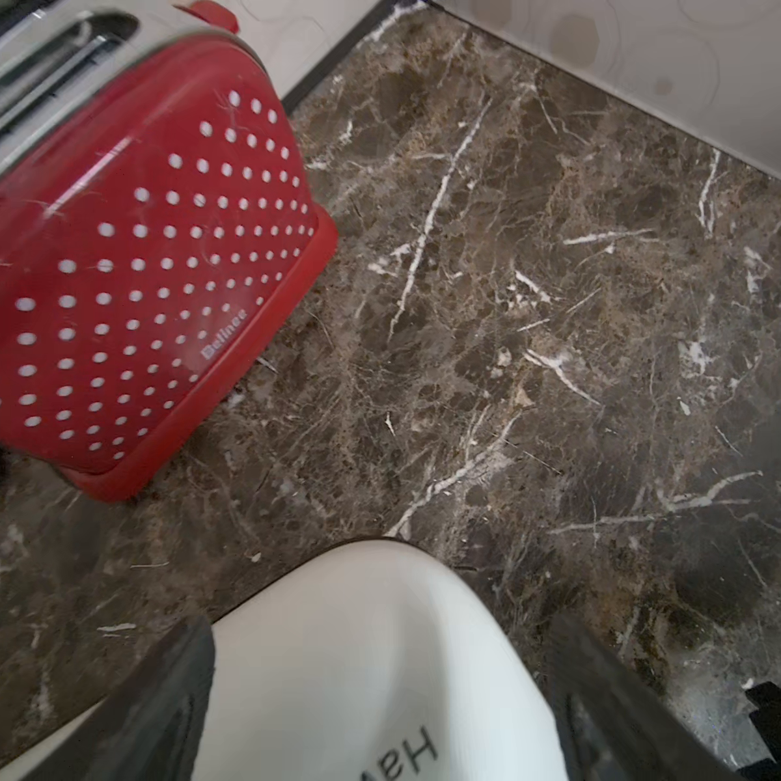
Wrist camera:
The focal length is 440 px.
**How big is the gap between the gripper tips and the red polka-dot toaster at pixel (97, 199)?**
Distance is 216 mm.

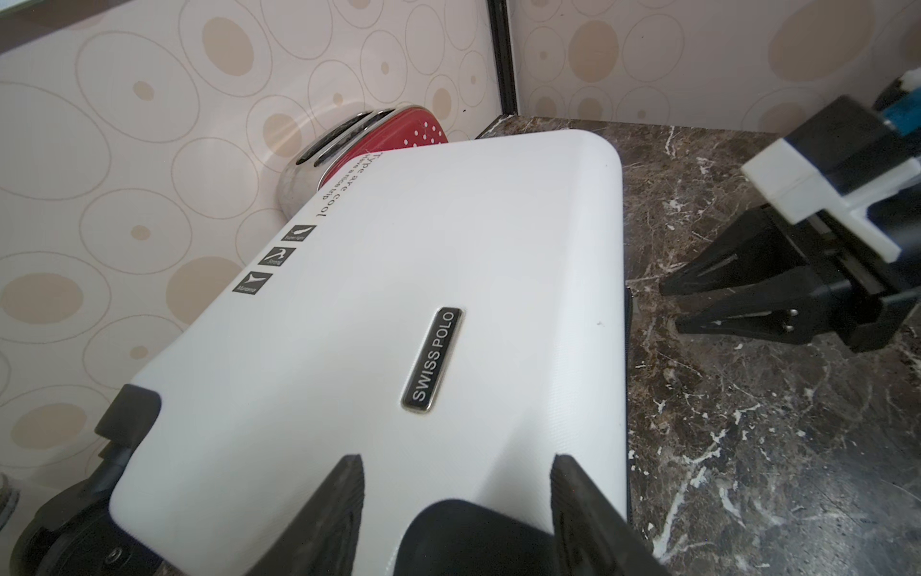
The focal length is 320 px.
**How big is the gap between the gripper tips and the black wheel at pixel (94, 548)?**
Distance is 214 mm.

